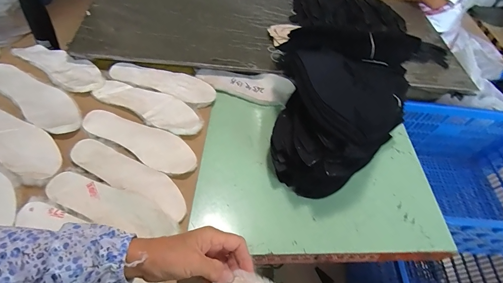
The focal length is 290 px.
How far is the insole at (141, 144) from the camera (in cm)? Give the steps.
Edge pixels: (83, 119), (196, 165)
Actual size ≈ 27.9 cm
Apparent size = sqrt((196 - 83)^2 + (165 - 119)^2) = 122 px
Depth = focal length * actual size / apparent size = 290 * 27.9 / 122 = 66.3 cm
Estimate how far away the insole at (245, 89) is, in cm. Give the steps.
Edge pixels: (196, 77), (293, 84)
Actual size ≈ 27.3 cm
Apparent size = sqrt((293 - 196)^2 + (84 - 77)^2) = 97 px
Depth = focal length * actual size / apparent size = 290 * 27.3 / 97 = 81.6 cm
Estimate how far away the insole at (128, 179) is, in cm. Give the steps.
Edge pixels: (73, 146), (186, 208)
Actual size ≈ 27.4 cm
Apparent size = sqrt((186 - 73)^2 + (208 - 146)^2) = 129 px
Depth = focal length * actual size / apparent size = 290 * 27.4 / 129 = 61.6 cm
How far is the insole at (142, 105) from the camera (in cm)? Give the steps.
Edge pixels: (93, 90), (201, 127)
Actual size ≈ 28.3 cm
Apparent size = sqrt((201 - 93)^2 + (127 - 90)^2) = 114 px
Depth = focal length * actual size / apparent size = 290 * 28.3 / 114 = 72.0 cm
